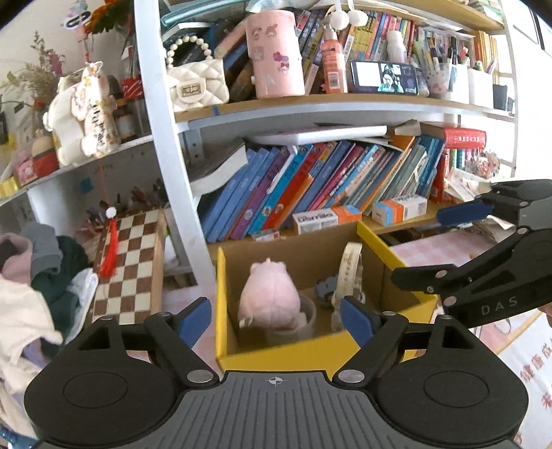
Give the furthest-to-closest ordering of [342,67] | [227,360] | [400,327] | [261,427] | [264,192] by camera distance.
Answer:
[264,192]
[342,67]
[227,360]
[400,327]
[261,427]

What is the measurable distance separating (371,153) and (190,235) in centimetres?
42.0

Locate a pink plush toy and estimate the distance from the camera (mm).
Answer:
(271,296), 303 mm

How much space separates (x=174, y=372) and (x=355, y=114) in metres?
0.737

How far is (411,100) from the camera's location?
42.6cm

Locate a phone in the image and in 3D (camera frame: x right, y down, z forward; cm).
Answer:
(383, 78), at (21.3, -32.0, 41.1)

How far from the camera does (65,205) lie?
0.547 metres

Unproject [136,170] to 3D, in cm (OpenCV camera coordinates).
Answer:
(-40.9, -19.5, 65.0)

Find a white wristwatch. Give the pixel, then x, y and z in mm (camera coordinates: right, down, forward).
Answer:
(350, 272), at (89, 42, 301)

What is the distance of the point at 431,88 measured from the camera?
1.426 feet

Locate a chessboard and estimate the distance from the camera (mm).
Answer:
(127,266), 408 mm

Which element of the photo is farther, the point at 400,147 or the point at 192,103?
the point at 400,147

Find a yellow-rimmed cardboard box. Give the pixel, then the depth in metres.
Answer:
[276, 359], 0.223 metres

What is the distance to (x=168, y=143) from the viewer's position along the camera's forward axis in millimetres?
378

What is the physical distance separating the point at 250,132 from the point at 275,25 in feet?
1.123

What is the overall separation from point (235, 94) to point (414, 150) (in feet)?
1.446

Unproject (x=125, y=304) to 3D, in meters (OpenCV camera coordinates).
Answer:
(-0.251, 0.109, 0.365)

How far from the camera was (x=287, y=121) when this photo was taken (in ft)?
2.074

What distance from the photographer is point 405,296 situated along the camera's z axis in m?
0.299

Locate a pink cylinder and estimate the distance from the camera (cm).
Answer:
(274, 53), 33.6 cm

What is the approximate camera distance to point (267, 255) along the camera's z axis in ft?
1.358

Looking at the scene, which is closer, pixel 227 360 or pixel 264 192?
pixel 227 360

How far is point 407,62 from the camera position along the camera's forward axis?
40.9 centimetres
